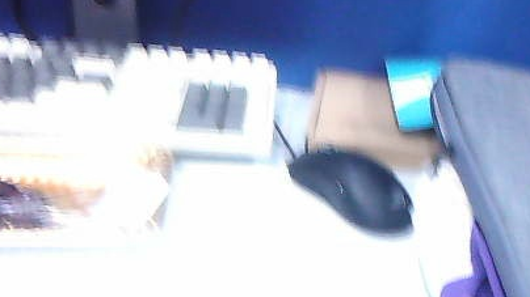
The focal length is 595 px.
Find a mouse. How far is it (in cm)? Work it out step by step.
Position in the image: (351, 190)
Edges: (337, 213), (376, 161)
Size in the image = sqrt((376 - 337)^2 + (213 - 161)^2) = 65 px
True size: about 5.5 cm
Depth = focal length * true size / size in the image = 595 * 5.5 / 65 = 50.3 cm
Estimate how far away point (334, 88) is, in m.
0.649
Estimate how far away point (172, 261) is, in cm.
40.8
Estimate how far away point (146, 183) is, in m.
0.452
